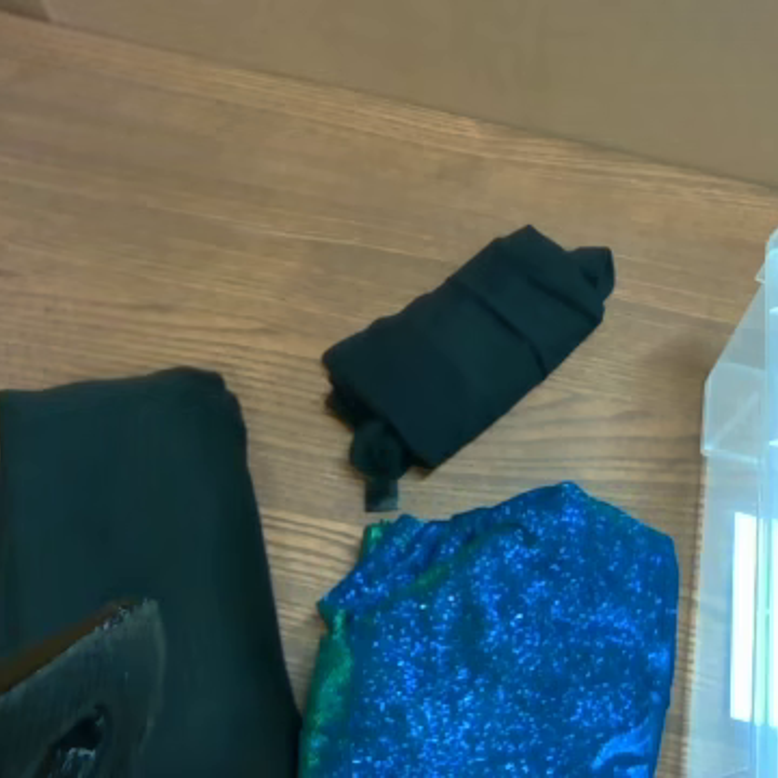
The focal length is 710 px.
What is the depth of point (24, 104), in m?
0.538
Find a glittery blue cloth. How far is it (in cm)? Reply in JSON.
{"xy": [495, 662], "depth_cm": 32.1}
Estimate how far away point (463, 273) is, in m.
0.469
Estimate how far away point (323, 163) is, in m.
0.556
